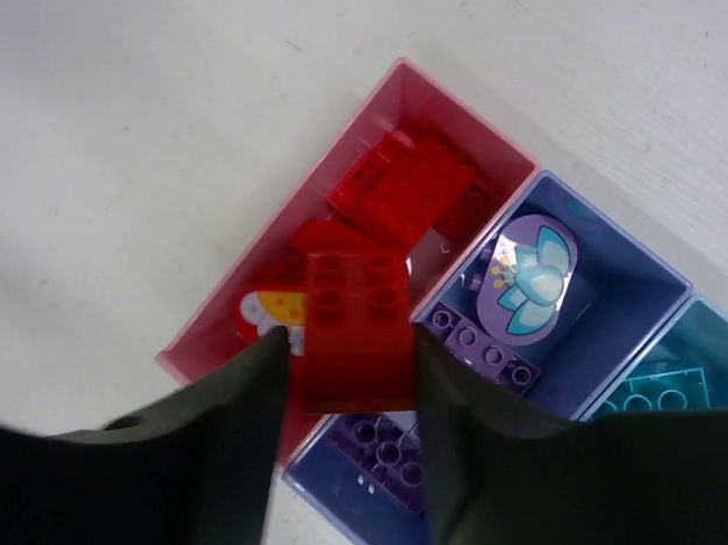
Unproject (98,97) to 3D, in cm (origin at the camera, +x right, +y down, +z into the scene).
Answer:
(-16.3, -10.8, 28.0)

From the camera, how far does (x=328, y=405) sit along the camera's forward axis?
134mm

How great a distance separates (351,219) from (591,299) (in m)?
0.134

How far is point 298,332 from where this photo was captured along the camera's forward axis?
209mm

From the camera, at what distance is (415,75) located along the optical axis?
18.7 centimetres

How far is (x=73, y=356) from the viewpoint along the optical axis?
0.929 ft

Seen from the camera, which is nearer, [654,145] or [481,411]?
[481,411]

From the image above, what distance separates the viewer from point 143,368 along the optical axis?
27.7cm

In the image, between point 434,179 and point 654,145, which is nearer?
point 434,179

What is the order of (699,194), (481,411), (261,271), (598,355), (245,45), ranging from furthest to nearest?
(245,45) > (699,194) > (261,271) > (598,355) > (481,411)

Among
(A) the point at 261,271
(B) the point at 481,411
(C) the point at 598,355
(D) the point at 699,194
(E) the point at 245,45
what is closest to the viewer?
(B) the point at 481,411

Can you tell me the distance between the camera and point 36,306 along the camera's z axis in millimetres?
286

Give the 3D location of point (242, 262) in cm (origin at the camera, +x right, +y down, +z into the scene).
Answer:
(-5.2, -0.4, 19.8)

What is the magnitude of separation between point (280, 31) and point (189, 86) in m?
0.063

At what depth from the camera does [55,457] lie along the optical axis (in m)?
0.043

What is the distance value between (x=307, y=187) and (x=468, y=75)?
0.403ft

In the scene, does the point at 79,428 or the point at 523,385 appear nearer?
the point at 523,385

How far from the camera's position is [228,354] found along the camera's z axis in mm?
229

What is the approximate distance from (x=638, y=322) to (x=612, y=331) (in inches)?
0.59

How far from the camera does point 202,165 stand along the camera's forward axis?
0.893 feet

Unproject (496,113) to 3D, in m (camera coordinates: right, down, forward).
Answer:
(0.073, -0.088, 0.252)

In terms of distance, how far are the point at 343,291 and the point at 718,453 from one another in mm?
118

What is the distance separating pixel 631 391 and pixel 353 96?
0.698 ft
